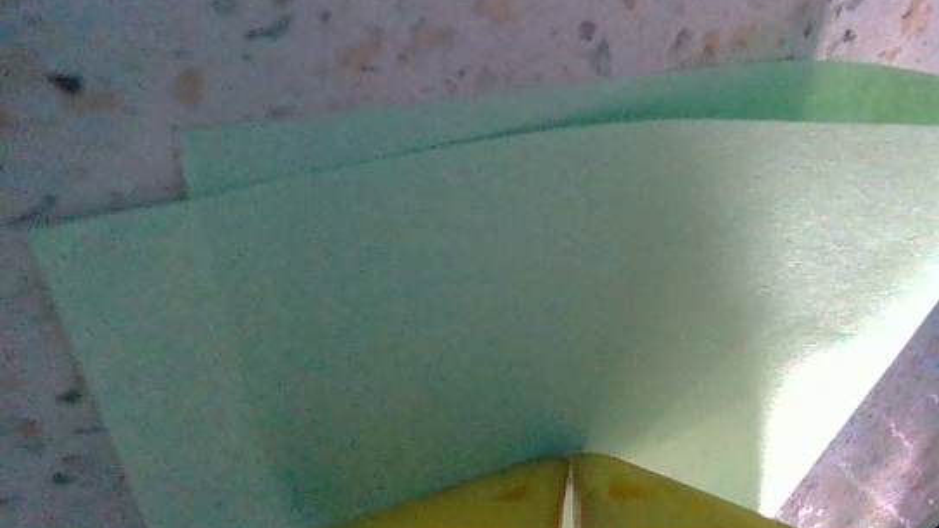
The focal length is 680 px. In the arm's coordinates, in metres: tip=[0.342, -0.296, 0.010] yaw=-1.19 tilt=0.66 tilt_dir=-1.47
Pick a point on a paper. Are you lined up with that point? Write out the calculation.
Paper: pixel (678, 295)
Where the gripper would land if lowered straight down: (559, 484)
Error right in the picture ~ 0.014 m
Error up in the picture ~ 0.031 m
Picture right, in the arm's axes = (cos(yaw), sin(yaw)) = (cos(-1.19), sin(-1.19)) = (0.372, -0.928)
Picture up, in the arm's axes = (-sin(yaw), cos(yaw)) = (0.928, 0.372)
Move = error right * picture right + error up * picture up = 0.014 * (0.372, -0.928) + 0.031 * (0.928, 0.372) = (0.034, -0.001) m
Goal = tip + move = (0.342, -0.296) + (0.034, -0.001) = (0.376, -0.297) m
Distance to move = sqrt(0.034**2 + (-0.001)**2) = 0.034 m
Lined up (within 0.02 m)? 0.034 >= 0.02, so no
